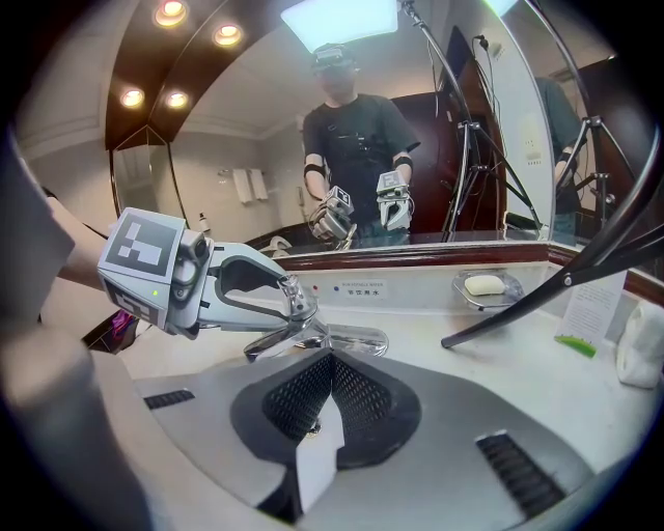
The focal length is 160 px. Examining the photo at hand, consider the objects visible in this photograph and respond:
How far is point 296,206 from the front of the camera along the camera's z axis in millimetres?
1868

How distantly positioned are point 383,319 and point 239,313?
249 millimetres

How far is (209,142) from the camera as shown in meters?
1.068

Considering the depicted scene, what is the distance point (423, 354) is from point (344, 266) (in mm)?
200

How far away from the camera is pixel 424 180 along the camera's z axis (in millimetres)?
903

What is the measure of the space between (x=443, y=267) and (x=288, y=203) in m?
1.986

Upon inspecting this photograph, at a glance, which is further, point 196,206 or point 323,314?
point 196,206

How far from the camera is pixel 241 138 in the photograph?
4.483 ft

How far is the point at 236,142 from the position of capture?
132.5cm

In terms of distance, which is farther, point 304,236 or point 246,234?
point 304,236

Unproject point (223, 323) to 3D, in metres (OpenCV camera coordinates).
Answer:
(-0.109, 0.055, 0.131)

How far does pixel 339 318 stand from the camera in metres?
0.322

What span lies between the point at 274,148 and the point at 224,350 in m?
2.192

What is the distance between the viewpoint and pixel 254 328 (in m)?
0.148

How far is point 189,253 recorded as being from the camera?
0.386 feet

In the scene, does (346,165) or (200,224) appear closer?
(346,165)

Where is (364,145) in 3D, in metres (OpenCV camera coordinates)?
(0.152, -0.593, 0.638)
